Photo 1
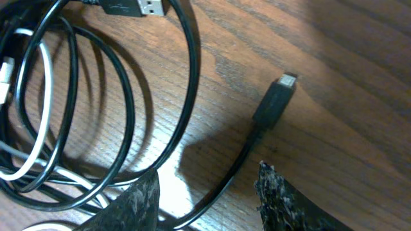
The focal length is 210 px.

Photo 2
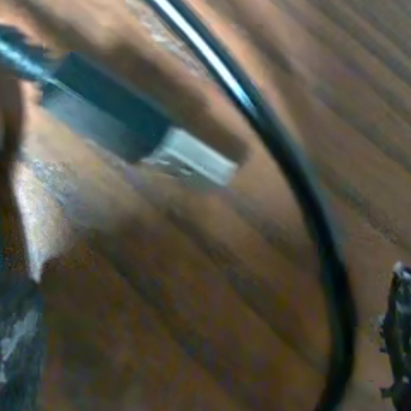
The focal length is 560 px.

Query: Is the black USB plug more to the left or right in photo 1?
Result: right
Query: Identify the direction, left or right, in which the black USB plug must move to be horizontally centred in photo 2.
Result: right
